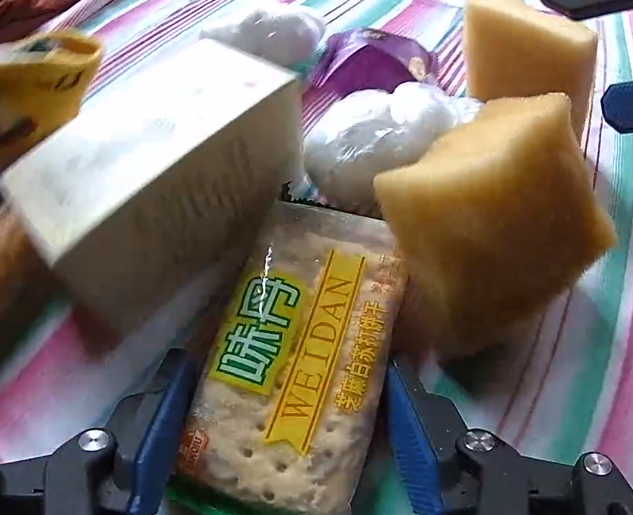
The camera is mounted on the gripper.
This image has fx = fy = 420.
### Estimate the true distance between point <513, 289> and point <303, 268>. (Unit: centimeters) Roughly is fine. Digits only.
6

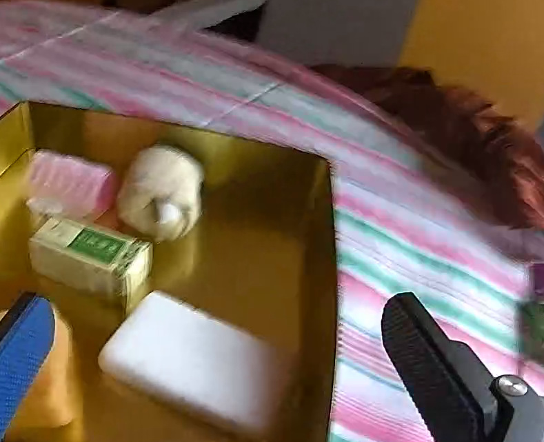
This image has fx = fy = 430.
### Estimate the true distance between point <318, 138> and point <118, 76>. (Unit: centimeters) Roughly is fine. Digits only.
26

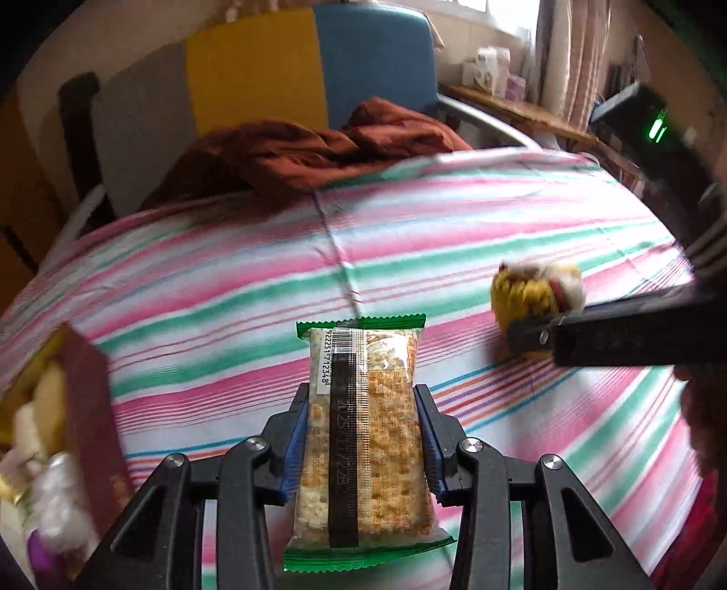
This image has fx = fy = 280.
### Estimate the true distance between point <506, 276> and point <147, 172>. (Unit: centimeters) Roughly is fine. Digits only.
96

